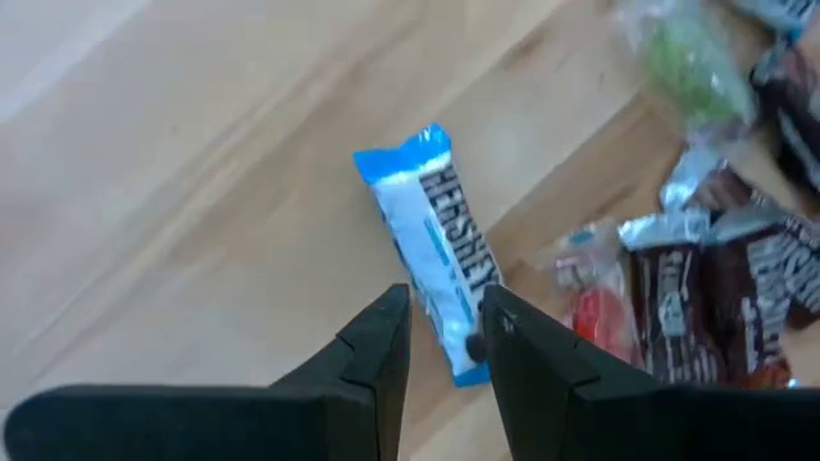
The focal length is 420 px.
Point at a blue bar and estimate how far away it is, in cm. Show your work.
Pixel: (440, 237)
Edges: (408, 273), (483, 239)
Size in the image = √((483 − 408)² + (273 − 239)²) = 82 px
True size ≈ 2.7 cm
Distance from the camera = focal length × true size / size in the image = 420 × 2.7 / 82 = 13.8 cm
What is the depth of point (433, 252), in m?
0.136
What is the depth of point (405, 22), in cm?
14.4
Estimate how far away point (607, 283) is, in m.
0.157
